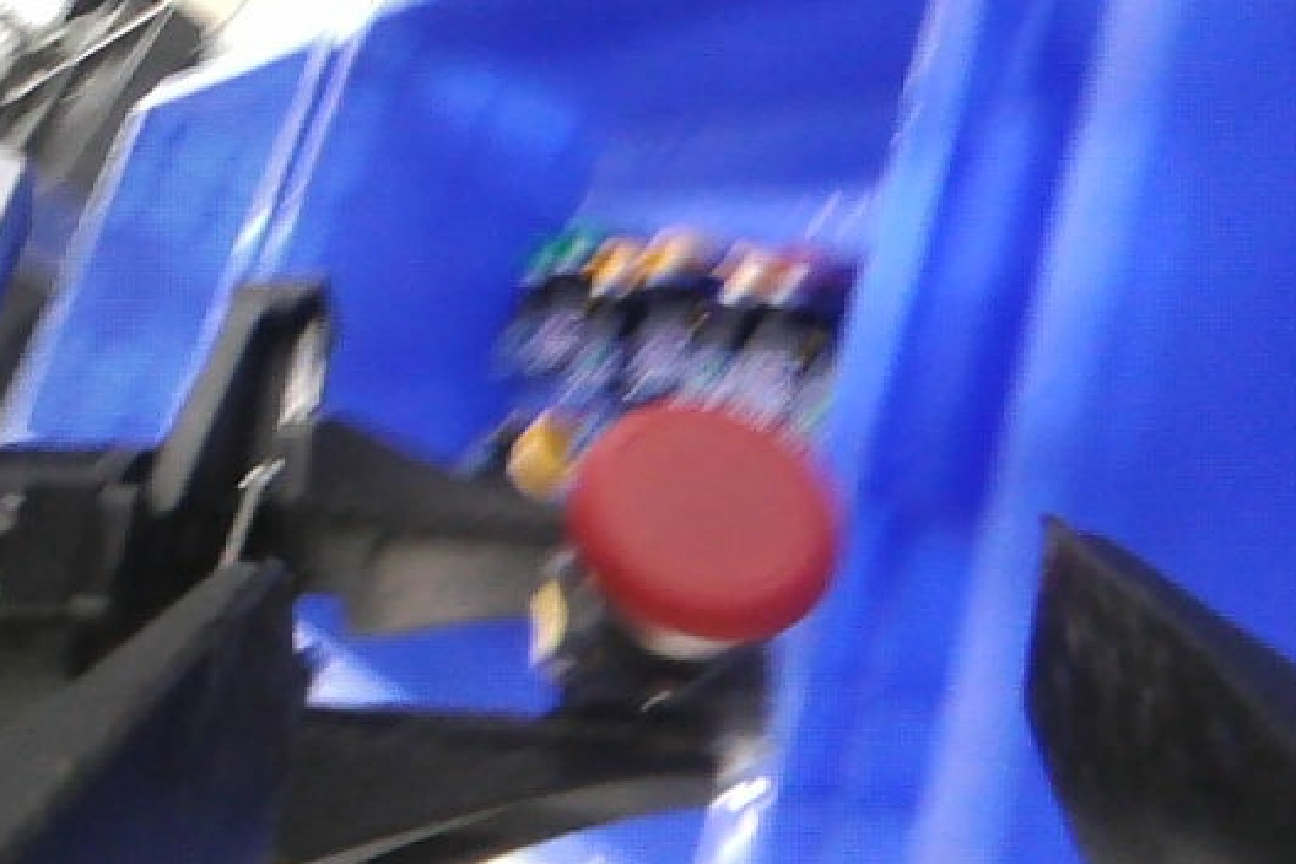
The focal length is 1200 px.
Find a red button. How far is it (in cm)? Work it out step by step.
Position in the image: (703, 519)
Opposite edges: (569, 497), (836, 550)
Size in the image = √((836 - 569)² + (550 - 497)²) = 272 px
True size ≈ 3.5 cm
Distance from the camera = focal length × true size / size in the image = 1200 × 3.5 / 272 = 15.4 cm
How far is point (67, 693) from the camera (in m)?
0.09
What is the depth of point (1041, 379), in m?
0.23
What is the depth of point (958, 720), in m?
0.22
